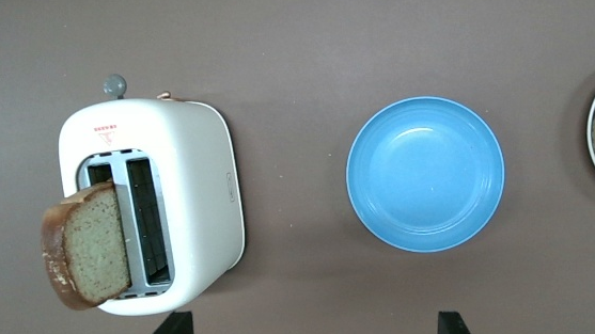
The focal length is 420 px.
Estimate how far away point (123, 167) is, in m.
0.409
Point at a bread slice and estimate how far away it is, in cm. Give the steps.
Pixel: (81, 236)
Edges: (73, 194), (95, 305)
Span in the image = √((95 − 73)² + (305 − 194)²) = 113 px
True span ≈ 10.1 cm
Depth = focal length × true span ÷ span in the image = 420 × 10.1 ÷ 113 = 37.5 cm
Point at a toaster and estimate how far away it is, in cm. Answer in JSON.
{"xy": [162, 147], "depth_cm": 40.3}
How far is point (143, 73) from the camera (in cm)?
55.9
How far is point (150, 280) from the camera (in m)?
0.421
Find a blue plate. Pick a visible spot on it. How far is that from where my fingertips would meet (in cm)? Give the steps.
Where the fingertips would meet: at (317, 319), depth ≈ 16.4 cm
Blue plate: at (426, 159), depth ≈ 53.5 cm
Ahead = object depth − fingertip depth = 53.5 − 16.4 = 37.1 cm
Right of the fingertips ≈ 11.8 cm
Down from the fingertips ≈ -6.7 cm
Distance = √(ahead² + right² + down²) = √(37.1² + 11.8² + (-6.7)²) = 39.5 cm
